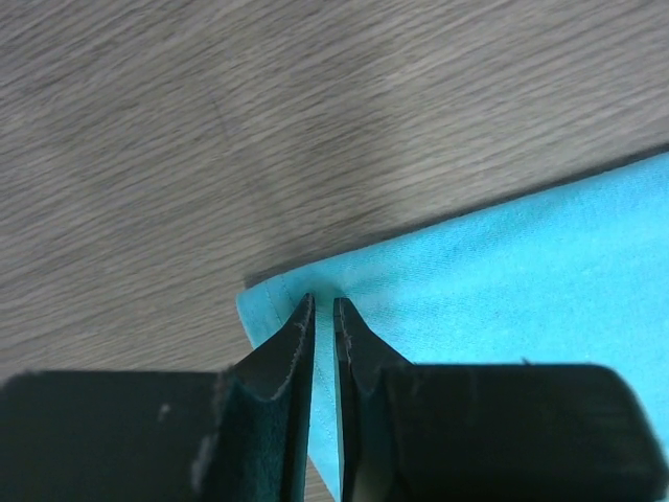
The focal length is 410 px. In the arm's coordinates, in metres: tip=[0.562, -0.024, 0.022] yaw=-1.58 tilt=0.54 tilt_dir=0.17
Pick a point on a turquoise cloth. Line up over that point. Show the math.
Turquoise cloth: pixel (551, 276)
Where the gripper would land: (327, 300)
Error right in the image ≈ 0.078 m
Error up in the image ≈ 0.013 m
Image right, in the arm's axes = (cos(yaw), sin(yaw)) = (cos(-1.58), sin(-1.58)) = (-0.009, -1.000)
Image up, in the arm's axes = (-sin(yaw), cos(yaw)) = (1.000, -0.009)
Move = error right × image right + error up × image up = 0.078 × (-0.009, -1.000) + 0.013 × (1.000, -0.009) = (0.012, -0.078) m
New position = tip + move = (0.562, -0.024) + (0.012, -0.078) = (0.574, -0.102) m
Distance to move = √(0.012² + (-0.078)²) = 0.079 m
Lined up already (within 0.02 m)? 0.079 ≥ 0.02, so no
